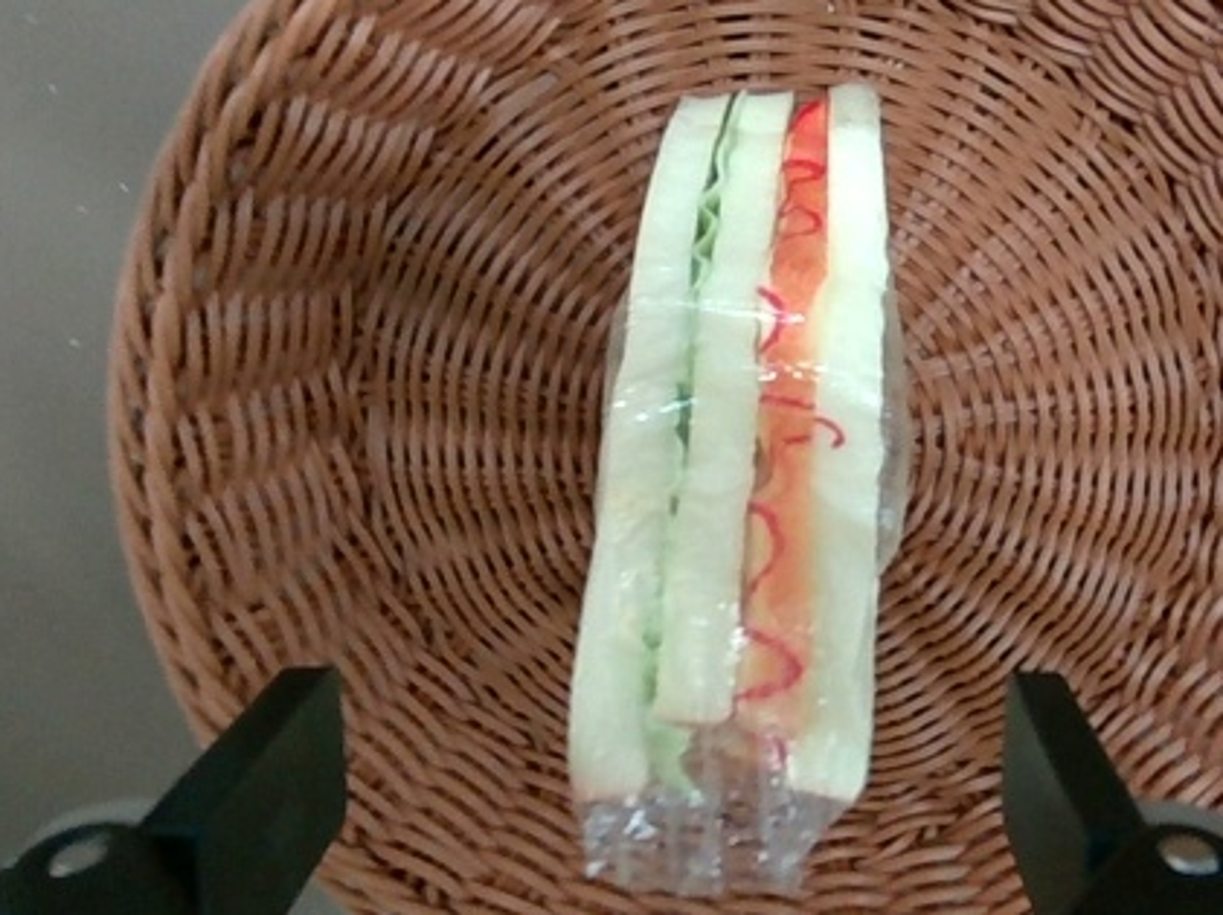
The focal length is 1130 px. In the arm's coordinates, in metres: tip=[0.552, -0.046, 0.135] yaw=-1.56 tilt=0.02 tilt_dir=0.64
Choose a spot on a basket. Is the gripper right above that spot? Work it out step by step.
Basket: at (1195, 379)
Going straight down, the gripper lands at: (688, 656)
Error right in the picture ~ 0.117 m
Error up in the picture ~ 0.022 m
Picture right, in the arm's axes = (cos(yaw), sin(yaw)) = (cos(-1.56), sin(-1.56)) = (0.011, -1.000)
Picture up, in the arm's axes = (-sin(yaw), cos(yaw)) = (1.000, 0.011)
Move = error right * picture right + error up * picture up = 0.117 * (0.011, -1.000) + 0.022 * (1.000, 0.011) = (0.023, -0.117) m
Goal = tip + move = (0.552, -0.046) + (0.023, -0.117) = (0.575, -0.163) m
Distance to move = sqrt(0.023**2 + (-0.117)**2) = 0.119 m
Lined up (within 0.02 m)? 0.119 >= 0.02, so no
